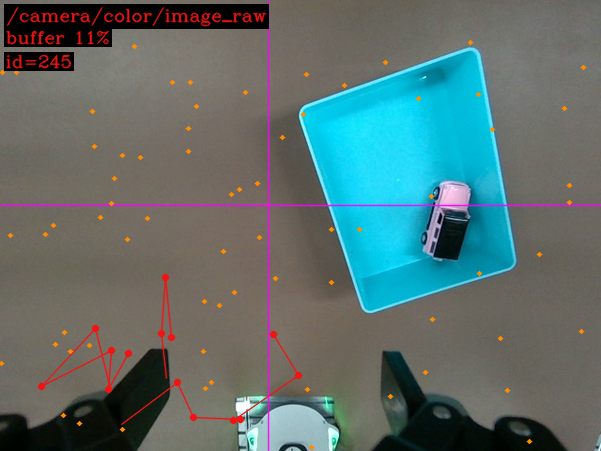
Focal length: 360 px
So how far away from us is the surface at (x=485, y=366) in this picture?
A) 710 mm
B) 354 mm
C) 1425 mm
A) 710 mm
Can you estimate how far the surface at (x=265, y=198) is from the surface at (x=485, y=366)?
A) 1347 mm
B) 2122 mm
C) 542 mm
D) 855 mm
C) 542 mm
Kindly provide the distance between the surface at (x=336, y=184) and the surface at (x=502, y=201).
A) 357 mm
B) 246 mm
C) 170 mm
B) 246 mm
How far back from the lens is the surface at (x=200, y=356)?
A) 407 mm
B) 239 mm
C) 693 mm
C) 693 mm
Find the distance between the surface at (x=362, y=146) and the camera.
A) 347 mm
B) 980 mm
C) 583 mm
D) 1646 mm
C) 583 mm
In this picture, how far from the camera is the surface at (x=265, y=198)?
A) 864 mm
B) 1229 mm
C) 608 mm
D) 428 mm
C) 608 mm
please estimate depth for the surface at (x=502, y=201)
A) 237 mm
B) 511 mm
B) 511 mm
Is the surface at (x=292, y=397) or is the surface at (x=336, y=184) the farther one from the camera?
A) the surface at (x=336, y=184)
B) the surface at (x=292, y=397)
B) the surface at (x=292, y=397)
